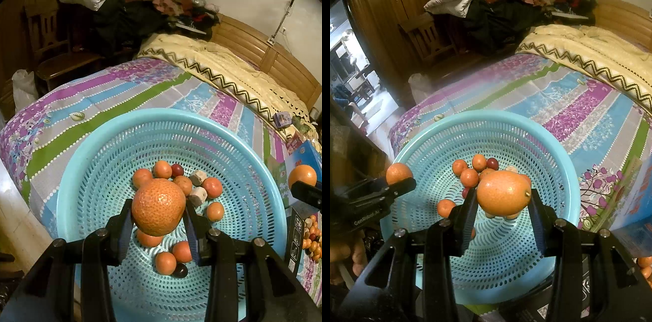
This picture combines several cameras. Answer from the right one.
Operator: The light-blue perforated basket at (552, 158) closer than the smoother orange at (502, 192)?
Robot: No
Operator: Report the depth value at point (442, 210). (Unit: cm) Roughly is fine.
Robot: 28 cm
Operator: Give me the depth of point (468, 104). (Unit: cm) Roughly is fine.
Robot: 49 cm
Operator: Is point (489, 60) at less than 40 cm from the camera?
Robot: No
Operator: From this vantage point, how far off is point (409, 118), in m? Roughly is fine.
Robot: 0.52 m
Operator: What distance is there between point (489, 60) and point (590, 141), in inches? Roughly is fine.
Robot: 37 in
